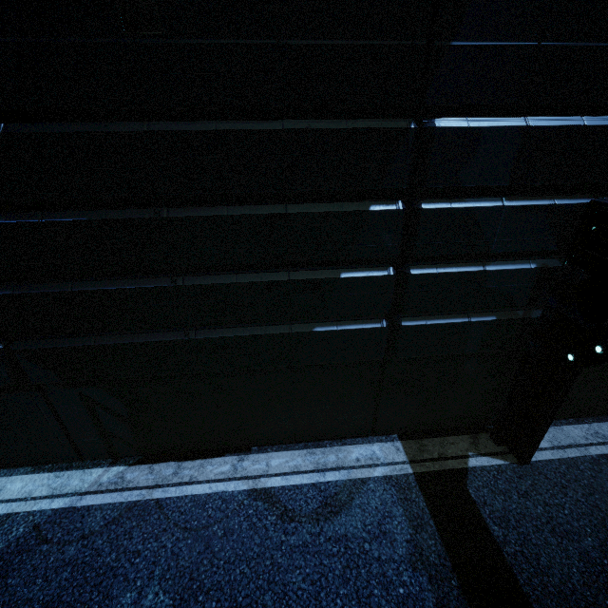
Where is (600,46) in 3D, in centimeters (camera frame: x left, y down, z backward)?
(-348, -302, -356)

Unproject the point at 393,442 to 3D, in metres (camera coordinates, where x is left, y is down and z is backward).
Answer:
(-1.92, 2.96, -6.52)

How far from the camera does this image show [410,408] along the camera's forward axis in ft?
20.7

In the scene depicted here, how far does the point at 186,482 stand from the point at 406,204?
20.6 ft

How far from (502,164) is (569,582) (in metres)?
6.05

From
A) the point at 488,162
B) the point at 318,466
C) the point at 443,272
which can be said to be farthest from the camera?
the point at 318,466

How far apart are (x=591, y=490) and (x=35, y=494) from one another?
33.7 ft

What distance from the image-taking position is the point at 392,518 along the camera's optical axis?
5.23 m

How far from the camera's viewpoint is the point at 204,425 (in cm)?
600

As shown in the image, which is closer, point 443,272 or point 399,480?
point 443,272

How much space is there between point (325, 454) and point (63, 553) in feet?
15.1

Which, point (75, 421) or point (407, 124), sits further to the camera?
point (75, 421)

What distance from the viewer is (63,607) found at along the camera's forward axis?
4293 millimetres

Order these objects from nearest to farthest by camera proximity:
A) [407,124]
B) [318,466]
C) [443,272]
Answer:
[407,124] < [443,272] < [318,466]

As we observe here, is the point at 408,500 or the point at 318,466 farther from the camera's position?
the point at 318,466

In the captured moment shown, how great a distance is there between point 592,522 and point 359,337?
5.04m

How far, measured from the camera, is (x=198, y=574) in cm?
460

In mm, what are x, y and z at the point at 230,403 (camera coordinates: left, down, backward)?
(1398, 1885, -5773)

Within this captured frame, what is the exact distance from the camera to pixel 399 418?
6.43m

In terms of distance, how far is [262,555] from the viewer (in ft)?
15.7

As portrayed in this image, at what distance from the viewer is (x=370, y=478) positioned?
19.2 feet

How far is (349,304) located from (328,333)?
2.01 ft

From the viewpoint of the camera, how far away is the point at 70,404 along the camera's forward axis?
214 inches
